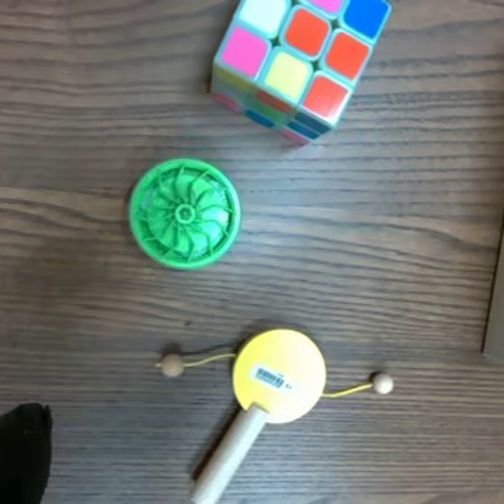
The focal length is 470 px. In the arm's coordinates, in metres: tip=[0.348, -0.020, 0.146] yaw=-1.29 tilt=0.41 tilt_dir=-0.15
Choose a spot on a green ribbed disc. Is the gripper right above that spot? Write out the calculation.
Green ribbed disc: pixel (186, 213)
Going straight down, the gripper lands at: (226, 301)
Offset right in the image ≈ -0.020 m
Offset up in the image ≈ 0.045 m
Image right, in the arm's axes = (cos(yaw), sin(yaw)) = (cos(-1.29), sin(-1.29)) = (0.277, -0.961)
Image up, in the arm's axes = (-sin(yaw), cos(yaw)) = (0.961, 0.277)
Move = offset right × image right + offset up × image up = -0.020 × (0.277, -0.961) + 0.045 × (0.961, 0.277) = (0.038, 0.032) m
Target = tip + move = (0.348, -0.020) + (0.038, 0.032) = (0.386, 0.012) m
Distance to move = √(0.038² + 0.032²) = 0.050 m
Lined up (within 0.02 m)? 0.050 ≥ 0.02, so no
